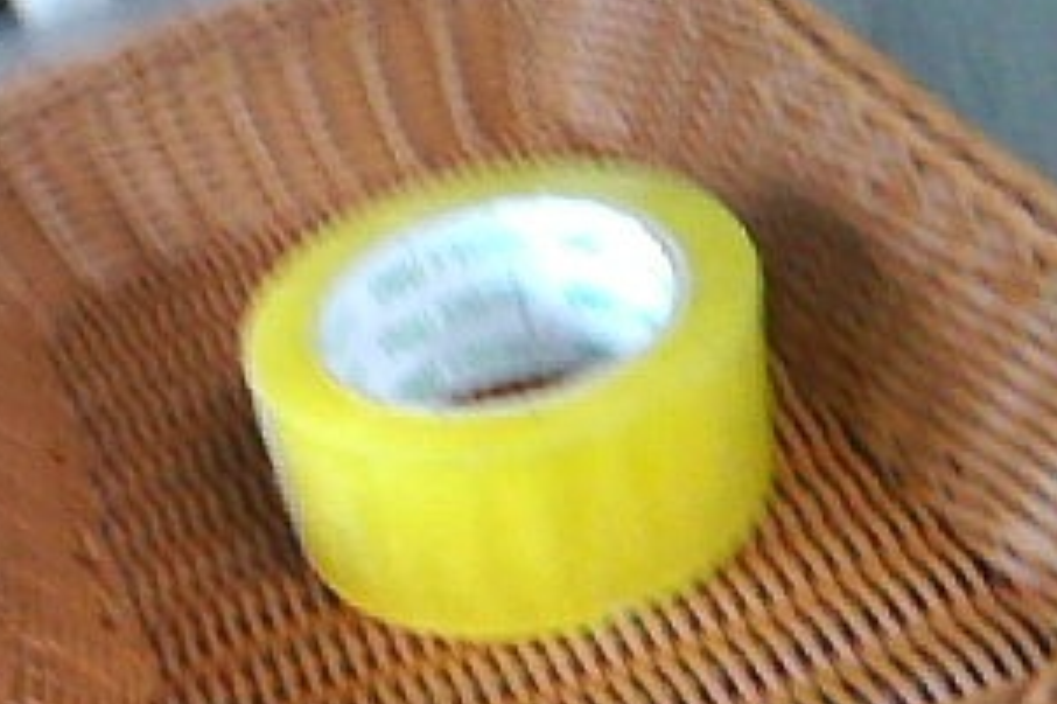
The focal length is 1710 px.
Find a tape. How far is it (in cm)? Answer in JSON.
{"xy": [526, 313], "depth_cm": 41.6}
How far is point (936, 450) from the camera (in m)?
0.36
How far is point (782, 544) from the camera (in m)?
0.36
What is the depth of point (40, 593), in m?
0.36
